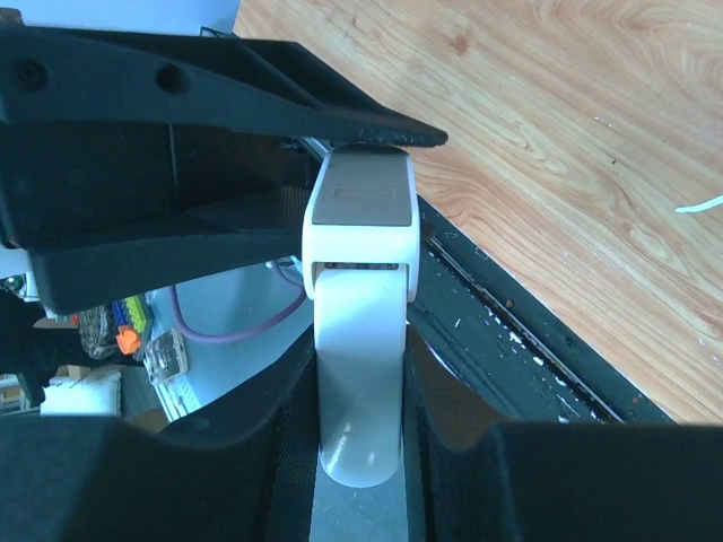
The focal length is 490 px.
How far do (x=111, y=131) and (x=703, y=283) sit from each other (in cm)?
29.0

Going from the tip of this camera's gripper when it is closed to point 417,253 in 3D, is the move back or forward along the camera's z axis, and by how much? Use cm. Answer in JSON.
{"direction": "back", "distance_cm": 3.5}

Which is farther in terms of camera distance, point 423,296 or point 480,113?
point 423,296

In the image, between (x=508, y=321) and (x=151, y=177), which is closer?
(x=151, y=177)

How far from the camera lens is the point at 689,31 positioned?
254 millimetres

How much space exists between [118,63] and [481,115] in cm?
28.1

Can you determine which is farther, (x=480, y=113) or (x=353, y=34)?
(x=353, y=34)

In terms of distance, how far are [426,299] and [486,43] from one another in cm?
20.2

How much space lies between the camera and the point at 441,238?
394 mm

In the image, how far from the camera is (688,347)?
0.869 ft

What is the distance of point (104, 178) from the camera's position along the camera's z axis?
15.3 cm

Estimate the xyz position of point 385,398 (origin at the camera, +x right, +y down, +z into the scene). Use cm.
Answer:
(0.6, 3.1, 12.0)

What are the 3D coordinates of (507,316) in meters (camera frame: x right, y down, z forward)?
(0.108, 0.034, 0.355)

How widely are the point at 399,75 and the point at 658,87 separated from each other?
0.685 feet

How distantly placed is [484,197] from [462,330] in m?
0.105

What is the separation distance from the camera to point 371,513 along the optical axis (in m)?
0.475

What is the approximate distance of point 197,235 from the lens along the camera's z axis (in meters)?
0.156

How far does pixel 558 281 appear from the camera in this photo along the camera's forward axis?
0.319 meters

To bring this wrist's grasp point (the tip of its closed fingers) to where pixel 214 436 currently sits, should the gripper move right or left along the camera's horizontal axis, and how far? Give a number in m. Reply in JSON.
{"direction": "left", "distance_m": 0.021}

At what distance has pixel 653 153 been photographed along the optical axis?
0.272 meters

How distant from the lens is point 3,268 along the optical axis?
14.2 cm

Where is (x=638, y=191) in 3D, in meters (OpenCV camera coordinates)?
(0.164, -0.047, 0.278)

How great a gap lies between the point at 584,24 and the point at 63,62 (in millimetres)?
293

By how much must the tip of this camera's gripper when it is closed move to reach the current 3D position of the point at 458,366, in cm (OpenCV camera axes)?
(7.6, 5.8, 23.6)

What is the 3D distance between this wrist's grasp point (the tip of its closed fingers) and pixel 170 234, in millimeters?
68

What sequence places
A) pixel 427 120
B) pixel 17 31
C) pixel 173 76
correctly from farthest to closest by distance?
pixel 427 120, pixel 173 76, pixel 17 31

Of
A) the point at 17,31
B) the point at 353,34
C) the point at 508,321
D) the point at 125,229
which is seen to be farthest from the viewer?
the point at 353,34
